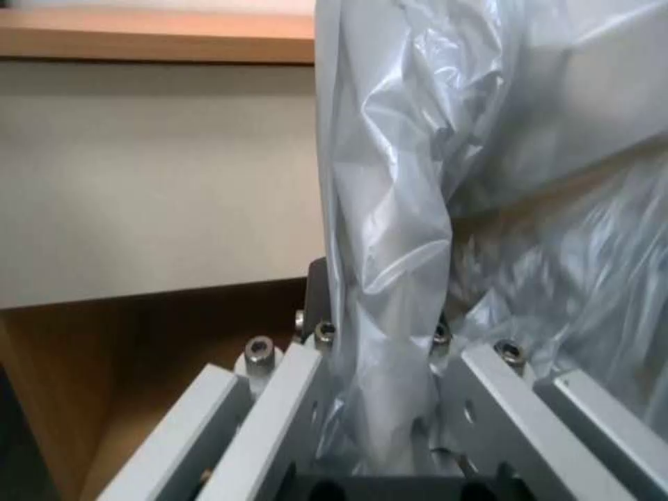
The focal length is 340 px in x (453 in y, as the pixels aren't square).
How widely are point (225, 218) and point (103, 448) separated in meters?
0.36

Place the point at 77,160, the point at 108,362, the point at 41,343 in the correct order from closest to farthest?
1. the point at 77,160
2. the point at 41,343
3. the point at 108,362

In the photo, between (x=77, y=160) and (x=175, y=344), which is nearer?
(x=77, y=160)

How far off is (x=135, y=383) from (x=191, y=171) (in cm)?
38.8

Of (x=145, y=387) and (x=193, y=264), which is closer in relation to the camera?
(x=193, y=264)

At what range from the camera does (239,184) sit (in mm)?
267

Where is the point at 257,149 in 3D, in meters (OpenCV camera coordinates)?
(-0.059, -0.058, 0.262)

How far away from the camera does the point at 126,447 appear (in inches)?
17.72

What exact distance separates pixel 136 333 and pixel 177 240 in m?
0.41

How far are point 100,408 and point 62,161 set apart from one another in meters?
0.33

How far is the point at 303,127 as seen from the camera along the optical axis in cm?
26.3

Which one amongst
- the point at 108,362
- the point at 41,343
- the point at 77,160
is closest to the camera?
the point at 77,160

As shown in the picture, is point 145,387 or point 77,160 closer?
point 77,160

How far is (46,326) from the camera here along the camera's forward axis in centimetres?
35.8

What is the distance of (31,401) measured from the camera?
1.089 ft

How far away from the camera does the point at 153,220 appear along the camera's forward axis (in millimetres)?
262

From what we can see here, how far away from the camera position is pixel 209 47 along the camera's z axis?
19.8 centimetres

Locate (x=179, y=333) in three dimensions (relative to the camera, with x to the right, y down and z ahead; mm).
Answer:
(-276, 113, 603)

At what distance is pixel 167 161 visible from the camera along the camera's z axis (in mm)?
254

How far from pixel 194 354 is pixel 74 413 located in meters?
0.19

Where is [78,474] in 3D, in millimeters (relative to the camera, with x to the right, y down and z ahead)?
(-308, 204, 405)

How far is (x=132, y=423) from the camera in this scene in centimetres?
47.5

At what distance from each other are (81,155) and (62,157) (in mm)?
14
